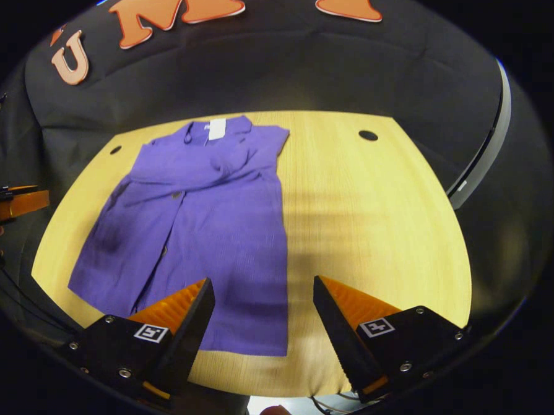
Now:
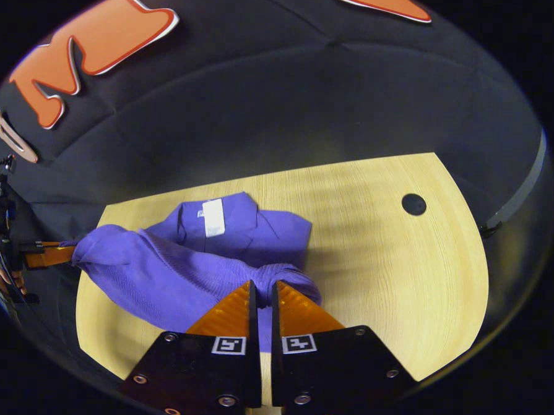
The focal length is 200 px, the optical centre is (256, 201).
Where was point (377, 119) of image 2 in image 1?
[340, 78]
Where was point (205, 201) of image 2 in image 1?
[212, 120]
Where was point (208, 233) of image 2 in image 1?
[210, 137]
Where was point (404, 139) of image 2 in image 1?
[362, 98]
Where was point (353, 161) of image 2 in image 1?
[325, 111]
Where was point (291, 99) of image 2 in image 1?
[287, 57]
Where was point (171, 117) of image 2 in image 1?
[216, 55]
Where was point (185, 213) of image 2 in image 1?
[194, 127]
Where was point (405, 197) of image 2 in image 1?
[361, 131]
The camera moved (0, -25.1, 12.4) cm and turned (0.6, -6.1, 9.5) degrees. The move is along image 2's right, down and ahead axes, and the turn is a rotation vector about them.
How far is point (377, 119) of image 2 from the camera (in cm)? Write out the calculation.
Match in image 1: (340, 78)
Lens distortion: too large to triangulate
Depth by eye ≈ 26.3 cm
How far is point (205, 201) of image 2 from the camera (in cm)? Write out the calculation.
Match in image 1: (212, 120)
Lens distortion: too large to triangulate
Depth by eye ≈ 46.1 cm
